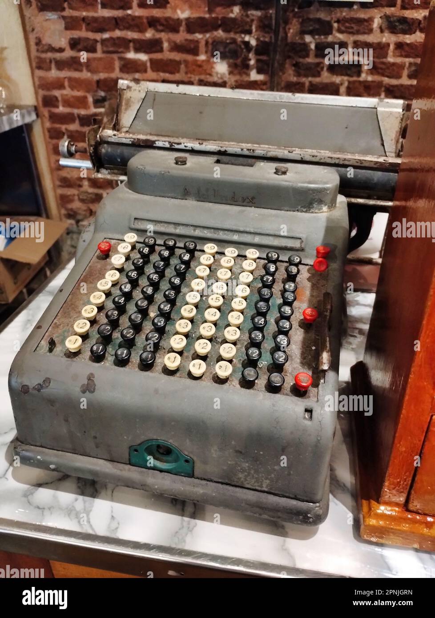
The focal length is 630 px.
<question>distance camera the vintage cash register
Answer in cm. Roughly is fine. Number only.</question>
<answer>59</answer>
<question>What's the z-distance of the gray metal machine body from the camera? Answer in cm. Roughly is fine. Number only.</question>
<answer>52</answer>
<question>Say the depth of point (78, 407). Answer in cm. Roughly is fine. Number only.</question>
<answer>54</answer>
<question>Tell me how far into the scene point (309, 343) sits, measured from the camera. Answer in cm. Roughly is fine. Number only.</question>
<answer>56</answer>
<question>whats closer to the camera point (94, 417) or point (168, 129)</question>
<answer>point (94, 417)</answer>
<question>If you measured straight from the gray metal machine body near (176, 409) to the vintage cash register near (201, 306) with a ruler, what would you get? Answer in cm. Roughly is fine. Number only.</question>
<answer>11</answer>
